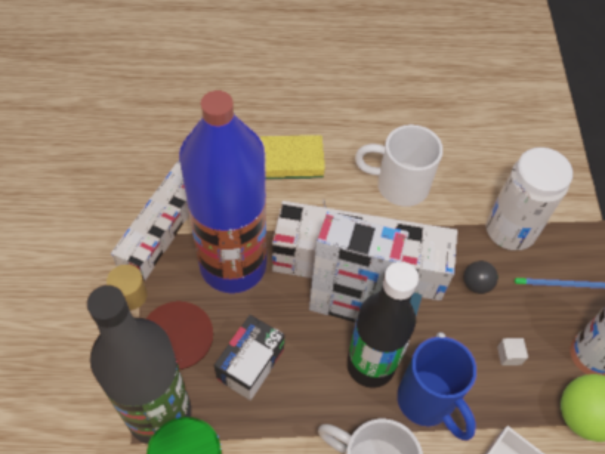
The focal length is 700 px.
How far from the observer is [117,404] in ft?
2.167

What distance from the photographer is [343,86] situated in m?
1.076

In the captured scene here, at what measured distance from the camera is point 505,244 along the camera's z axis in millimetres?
923

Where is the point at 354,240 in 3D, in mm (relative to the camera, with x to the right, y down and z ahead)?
(54, 14, 731)

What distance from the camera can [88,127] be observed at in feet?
3.333

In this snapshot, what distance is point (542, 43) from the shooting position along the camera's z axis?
3.738ft

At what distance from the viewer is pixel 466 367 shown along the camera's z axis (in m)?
0.757

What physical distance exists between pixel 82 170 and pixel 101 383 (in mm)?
434

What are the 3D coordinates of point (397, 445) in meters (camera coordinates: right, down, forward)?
(0.106, 0.245, 0.779)

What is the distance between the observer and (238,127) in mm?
669

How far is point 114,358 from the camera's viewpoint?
1.960 ft
